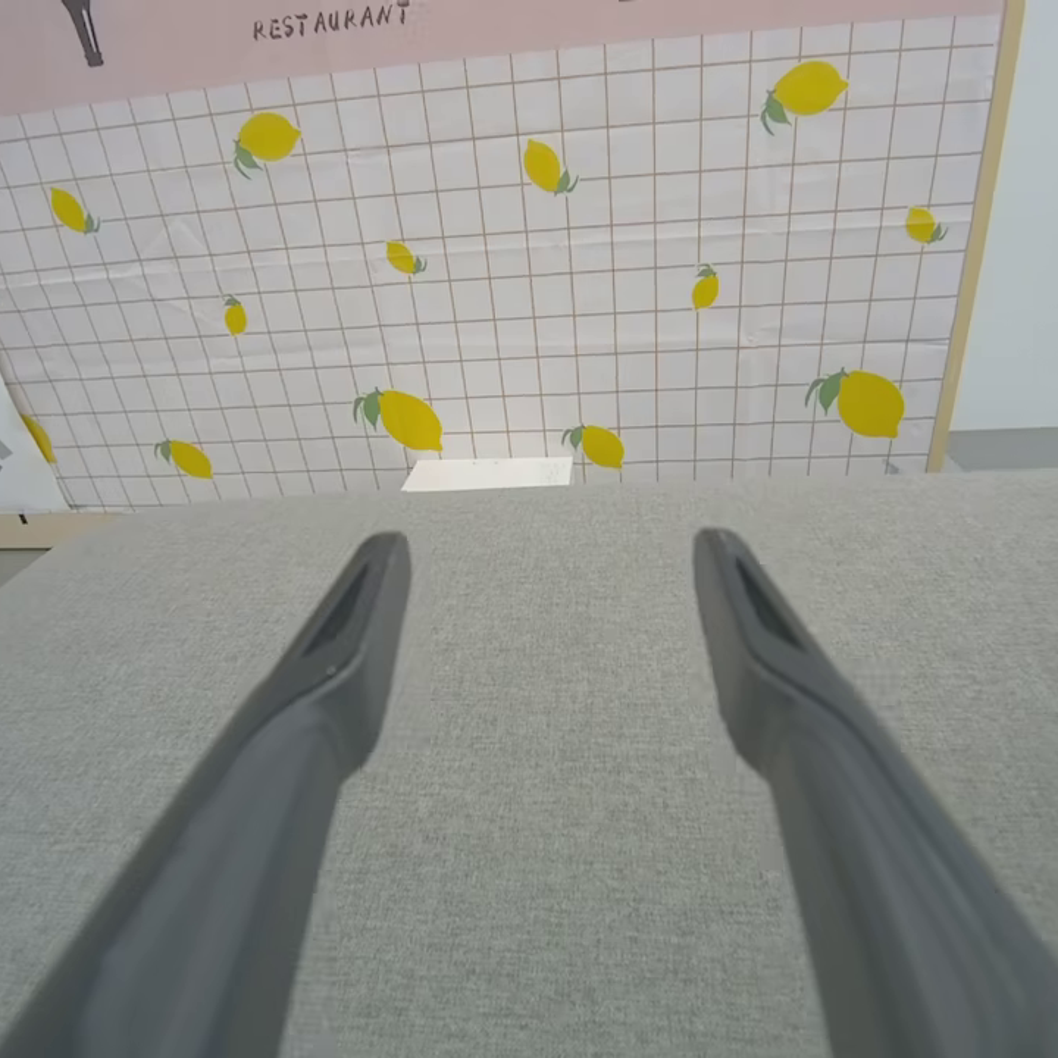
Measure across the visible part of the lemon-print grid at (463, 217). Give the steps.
Physical span ≈ 46.9 cm
Edges: (453, 63), (480, 455)
Apparent span = √((480 − 453)² + (455 − 63)²) = 393 px
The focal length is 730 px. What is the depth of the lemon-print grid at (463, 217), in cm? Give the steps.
Depth = focal length × physical span / apparent span = 730 × 46.9 / 393 = 87.1 cm
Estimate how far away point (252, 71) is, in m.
0.798
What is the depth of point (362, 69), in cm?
78.6
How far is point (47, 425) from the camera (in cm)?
107.5
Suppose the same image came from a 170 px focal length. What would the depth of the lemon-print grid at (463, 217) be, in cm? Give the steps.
Depth = focal length × physical span / apparent span = 170 × 46.9 / 393 = 20.3 cm
